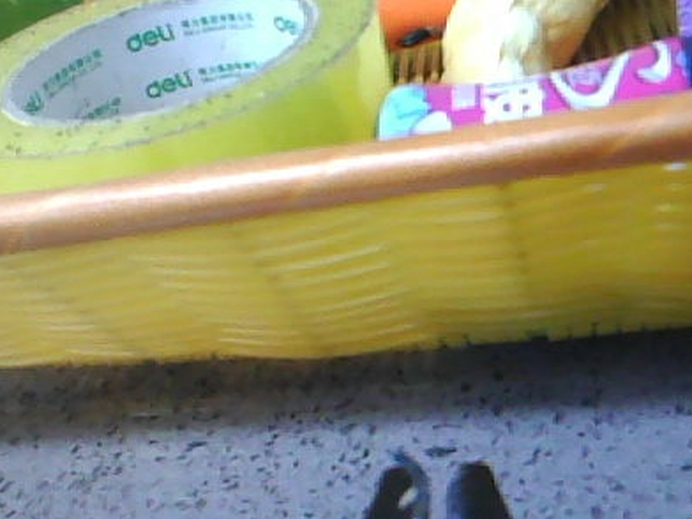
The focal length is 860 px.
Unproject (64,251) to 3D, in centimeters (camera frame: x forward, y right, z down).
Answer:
(15.2, -4.7, -0.1)

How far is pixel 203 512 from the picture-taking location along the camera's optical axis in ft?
0.576

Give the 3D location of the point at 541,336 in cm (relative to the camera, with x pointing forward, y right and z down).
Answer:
(17.8, 4.1, 1.6)

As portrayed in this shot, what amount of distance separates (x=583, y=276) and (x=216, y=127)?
83 mm

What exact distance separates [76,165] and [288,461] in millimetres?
76

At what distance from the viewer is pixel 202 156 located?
7.32 inches

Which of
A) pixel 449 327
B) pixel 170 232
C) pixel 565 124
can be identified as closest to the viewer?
pixel 565 124

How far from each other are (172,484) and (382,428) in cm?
4.5

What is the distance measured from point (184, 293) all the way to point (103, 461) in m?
0.053

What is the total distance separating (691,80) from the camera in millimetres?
156

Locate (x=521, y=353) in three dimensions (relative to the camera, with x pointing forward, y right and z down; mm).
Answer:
(188, 39, 21)

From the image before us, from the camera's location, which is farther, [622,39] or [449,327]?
[622,39]

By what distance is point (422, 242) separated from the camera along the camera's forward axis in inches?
5.62

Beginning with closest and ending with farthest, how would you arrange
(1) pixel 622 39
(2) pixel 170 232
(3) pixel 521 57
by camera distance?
(2) pixel 170 232 → (3) pixel 521 57 → (1) pixel 622 39

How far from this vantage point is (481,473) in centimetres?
10.8

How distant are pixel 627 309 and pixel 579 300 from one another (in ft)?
0.034

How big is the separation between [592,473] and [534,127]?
0.242 ft

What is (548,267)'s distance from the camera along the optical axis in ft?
0.486

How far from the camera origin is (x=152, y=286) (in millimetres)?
164

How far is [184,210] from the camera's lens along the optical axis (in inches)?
5.32

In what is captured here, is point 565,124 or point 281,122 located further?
point 281,122

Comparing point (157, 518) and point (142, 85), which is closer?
point (157, 518)

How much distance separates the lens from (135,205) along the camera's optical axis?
0.137 meters
